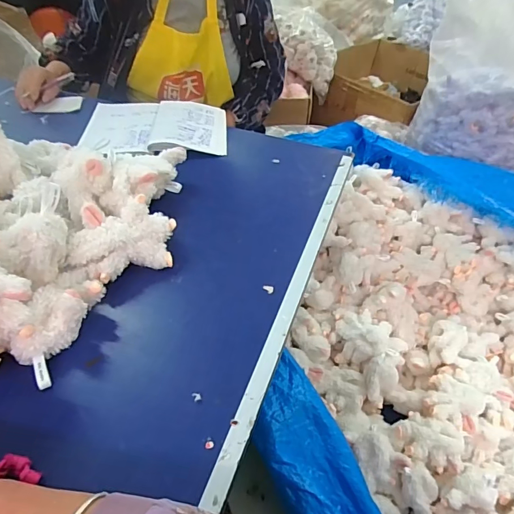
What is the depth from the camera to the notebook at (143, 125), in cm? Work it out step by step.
Edges: (86, 126), (226, 129)
True span across the line of sight ≈ 27.4 cm
Apparent span = sqrt((226 - 86)^2 + (129 - 126)^2) = 140 px
Focal length ≈ 410 px
Depth = focal length * true span / apparent span = 410 * 27.4 / 140 = 80.2 cm
